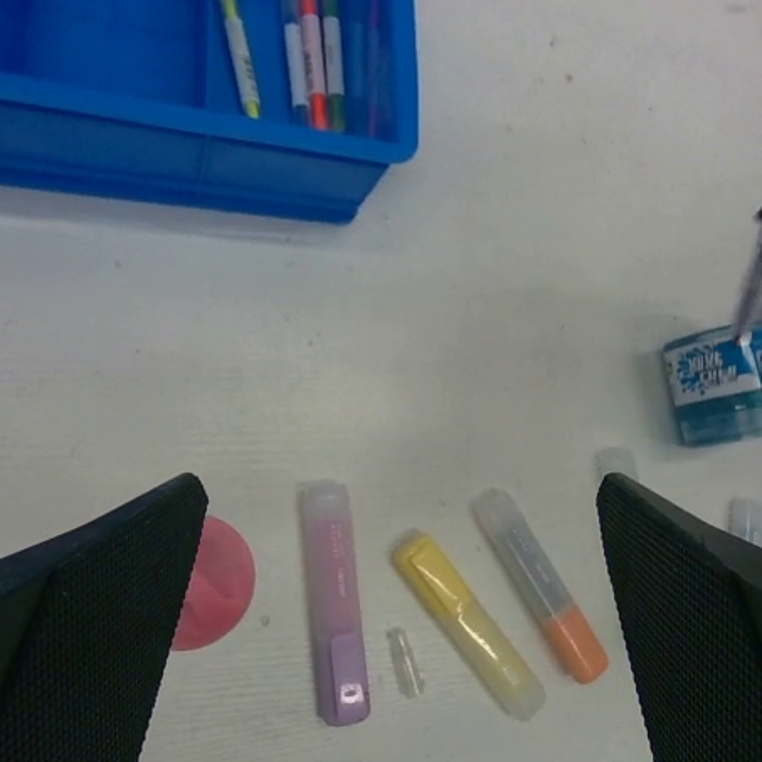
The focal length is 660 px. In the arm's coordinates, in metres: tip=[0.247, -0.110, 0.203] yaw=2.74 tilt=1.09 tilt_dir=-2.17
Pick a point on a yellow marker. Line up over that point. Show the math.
Yellow marker: pixel (421, 559)
Where the gripper would land: (263, 533)
Gap right in the image ≈ 0.079 m
Gap up in the image ≈ -0.012 m
Image right, in the arm's axes = (cos(yaw), sin(yaw)) = (cos(2.74), sin(2.74)) = (-0.920, 0.391)
Image up, in the arm's axes = (-sin(yaw), cos(yaw)) = (-0.391, -0.920)
Move = gap right · image right + gap up · image up = 0.079 · (-0.920, 0.391) + (-0.012) · (-0.391, -0.920) = (-0.068, 0.042) m
Goal = tip + move = (0.247, -0.110) + (-0.068, 0.042) = (0.179, -0.068) m
Distance to move = √((-0.068)² + 0.042²) = 0.080 m
Lined up already (within 0.02 m)? 0.080 ≥ 0.02, so no
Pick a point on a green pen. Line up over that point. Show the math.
Green pen: pixel (335, 26)
Where the gripper would land: (263, 533)
Gap right in the image ≈ 0.019 m
Gap up in the image ≈ 0.282 m
Image right, in the arm's axes = (cos(yaw), sin(yaw)) = (cos(2.74), sin(2.74)) = (-0.920, 0.391)
Image up, in the arm's axes = (-sin(yaw), cos(yaw)) = (-0.391, -0.920)
Move = gap right · image right + gap up · image up = 0.019 · (-0.920, 0.391) + 0.282 · (-0.391, -0.920) = (-0.128, -0.252) m
Goal = tip + move = (0.247, -0.110) + (-0.128, -0.252) = (0.119, -0.362) m
Distance to move = √((-0.128)² + (-0.252)²) = 0.283 m
Lined up already (within 0.02 m)? 0.283 ≥ 0.02, so no
